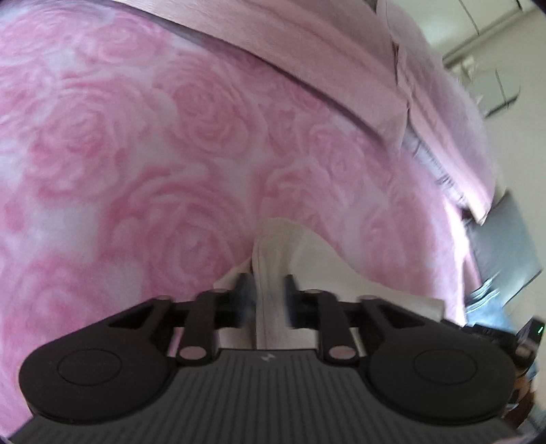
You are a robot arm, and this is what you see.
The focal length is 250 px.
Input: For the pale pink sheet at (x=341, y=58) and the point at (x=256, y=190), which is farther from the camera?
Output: pale pink sheet at (x=341, y=58)
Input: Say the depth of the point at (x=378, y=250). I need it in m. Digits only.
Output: 0.317
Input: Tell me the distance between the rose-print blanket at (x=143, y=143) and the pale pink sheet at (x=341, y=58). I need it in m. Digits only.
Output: 0.286
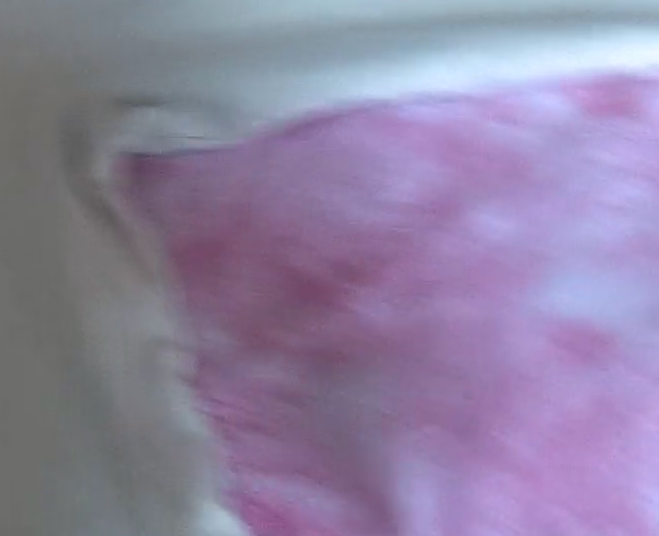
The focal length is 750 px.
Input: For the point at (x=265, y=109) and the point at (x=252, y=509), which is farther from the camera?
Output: point at (x=265, y=109)
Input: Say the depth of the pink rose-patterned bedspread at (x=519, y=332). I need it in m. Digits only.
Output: 0.187
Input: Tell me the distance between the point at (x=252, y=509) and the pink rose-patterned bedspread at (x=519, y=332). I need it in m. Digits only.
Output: 0.082
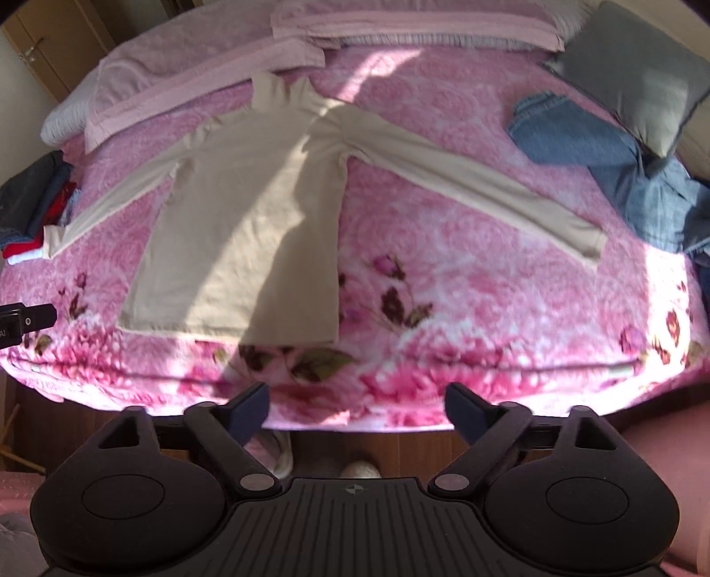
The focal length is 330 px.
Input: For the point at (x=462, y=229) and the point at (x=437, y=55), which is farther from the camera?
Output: point at (x=437, y=55)
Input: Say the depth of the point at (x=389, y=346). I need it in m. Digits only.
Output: 0.414
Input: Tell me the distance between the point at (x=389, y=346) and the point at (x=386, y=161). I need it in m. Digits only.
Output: 0.310
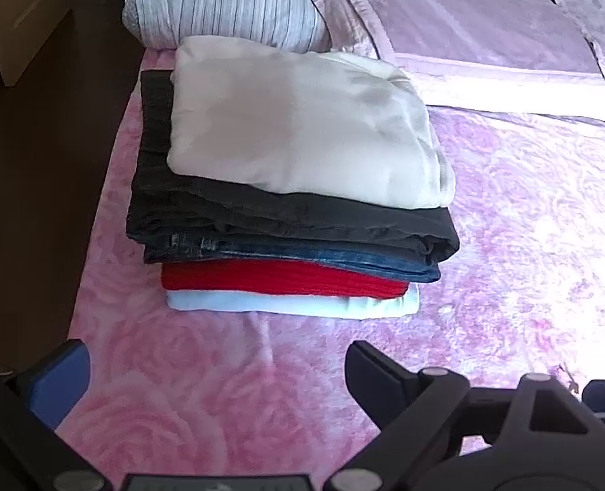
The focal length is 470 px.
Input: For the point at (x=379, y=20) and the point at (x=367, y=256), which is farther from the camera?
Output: point at (x=379, y=20)
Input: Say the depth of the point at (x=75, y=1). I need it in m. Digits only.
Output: 1.955
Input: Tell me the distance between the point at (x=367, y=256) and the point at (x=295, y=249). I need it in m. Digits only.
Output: 0.068
